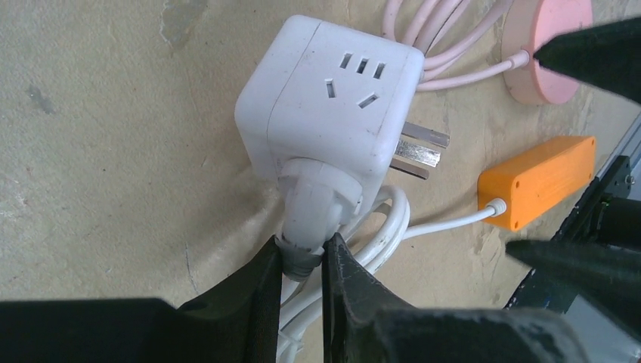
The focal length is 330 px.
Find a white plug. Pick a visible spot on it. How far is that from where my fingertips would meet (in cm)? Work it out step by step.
Where the fingertips would meet: pixel (308, 237), depth ≈ 14.8 cm
White plug: pixel (323, 102), depth ≈ 10.9 cm
Forward = object depth - fingertip depth = 10.9 - 14.8 = -3.9 cm
Right of the fingertips ≈ 0.7 cm
Down from the fingertips ≈ -5.2 cm
Distance = √(forward² + right² + down²) = √((-3.9)² + 0.7² + (-5.2)²) = 6.5 cm
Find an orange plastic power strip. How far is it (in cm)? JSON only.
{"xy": [541, 175], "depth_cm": 28.2}
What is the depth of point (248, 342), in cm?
6.8
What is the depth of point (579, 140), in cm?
32.0
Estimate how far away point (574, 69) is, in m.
0.13
